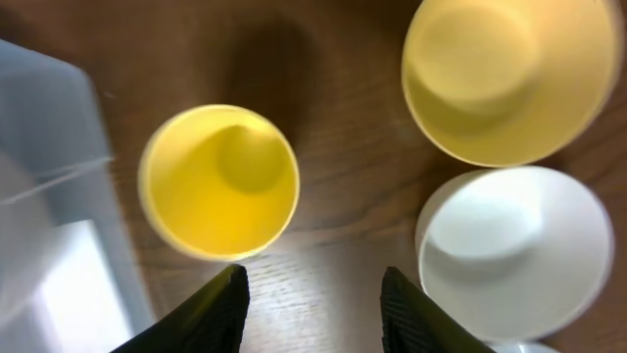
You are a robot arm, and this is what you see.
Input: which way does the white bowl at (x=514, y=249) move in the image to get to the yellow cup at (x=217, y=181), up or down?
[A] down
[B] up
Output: B
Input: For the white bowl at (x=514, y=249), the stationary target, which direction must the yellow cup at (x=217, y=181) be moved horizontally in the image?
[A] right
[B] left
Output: A
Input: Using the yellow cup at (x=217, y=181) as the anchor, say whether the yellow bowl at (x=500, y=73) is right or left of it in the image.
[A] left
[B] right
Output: B
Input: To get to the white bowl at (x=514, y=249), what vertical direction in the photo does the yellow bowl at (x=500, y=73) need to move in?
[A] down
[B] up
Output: A
